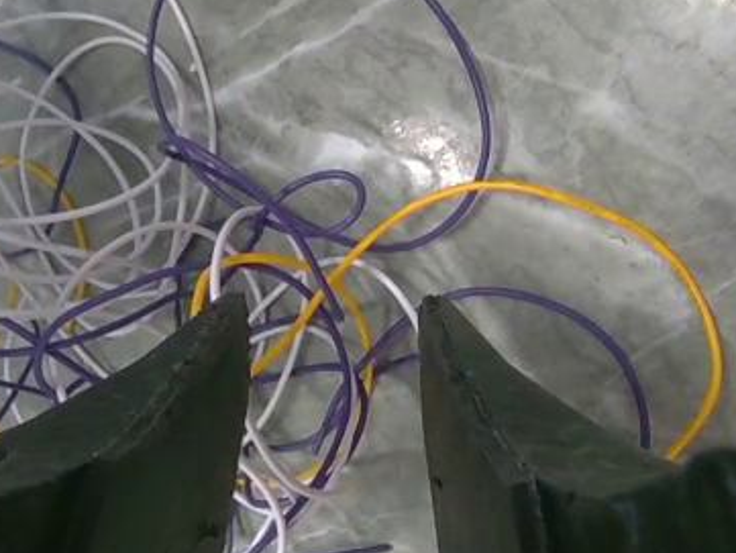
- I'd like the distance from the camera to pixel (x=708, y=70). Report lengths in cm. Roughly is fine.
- 16 cm, roughly.
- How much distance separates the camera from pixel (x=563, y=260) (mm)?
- Approximately 183 mm.
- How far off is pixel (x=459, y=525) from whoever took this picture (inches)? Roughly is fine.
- Its depth is about 4 in.
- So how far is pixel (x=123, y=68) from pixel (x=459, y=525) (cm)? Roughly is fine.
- 18 cm
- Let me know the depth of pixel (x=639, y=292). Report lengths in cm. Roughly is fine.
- Maybe 18 cm.
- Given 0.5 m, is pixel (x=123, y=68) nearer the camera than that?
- yes
